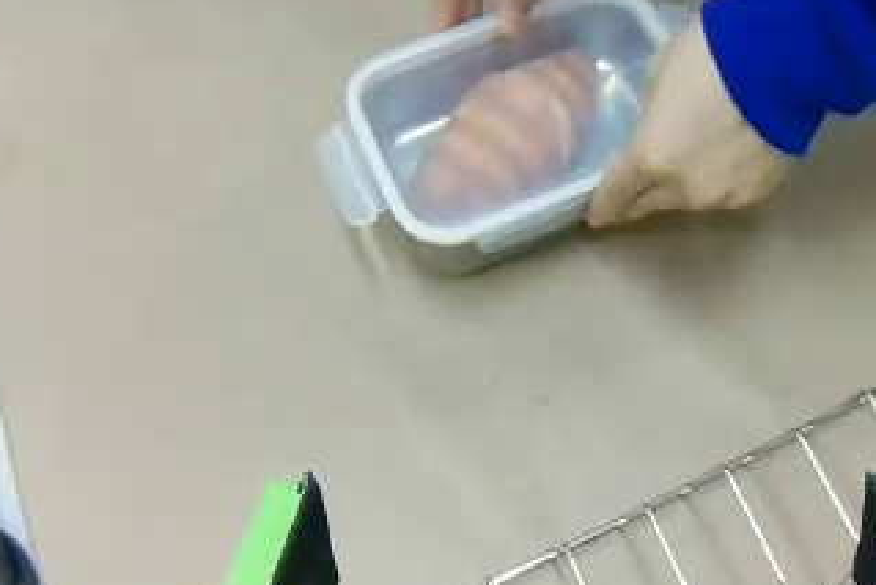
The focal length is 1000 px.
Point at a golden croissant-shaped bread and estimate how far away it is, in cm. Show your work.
Location: (517, 130)
Opposite edges: (416, 181), (598, 90)
Size in the image = sqrt((598 - 416)^2 + (181 - 90)^2) = 203 px
Real size: about 12.3 cm
Depth = focal length * real size / size in the image = 1000 * 12.3 / 203 = 60.6 cm
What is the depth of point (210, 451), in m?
0.509
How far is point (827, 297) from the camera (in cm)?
54.7
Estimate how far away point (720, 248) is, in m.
0.565
